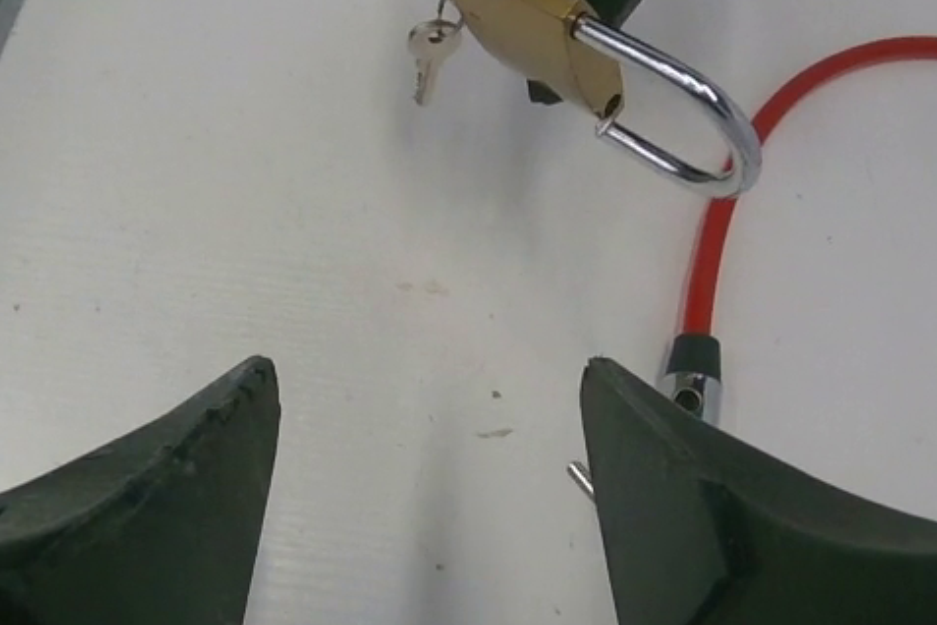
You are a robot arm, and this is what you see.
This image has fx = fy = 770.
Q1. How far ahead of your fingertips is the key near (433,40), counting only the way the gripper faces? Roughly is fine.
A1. 16 cm

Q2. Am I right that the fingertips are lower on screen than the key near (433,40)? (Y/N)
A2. Y

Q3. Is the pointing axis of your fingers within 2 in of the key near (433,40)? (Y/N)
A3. Y

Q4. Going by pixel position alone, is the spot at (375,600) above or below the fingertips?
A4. below

